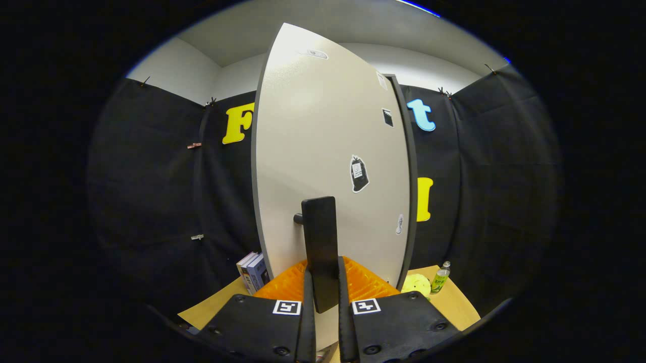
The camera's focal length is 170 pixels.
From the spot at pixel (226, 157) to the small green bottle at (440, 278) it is 1329 mm.
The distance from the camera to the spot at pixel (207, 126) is 841 mm.
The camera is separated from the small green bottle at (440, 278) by 459 mm.
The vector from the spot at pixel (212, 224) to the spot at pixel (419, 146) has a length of 1389 mm.
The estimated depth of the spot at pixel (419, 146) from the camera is 834 mm.
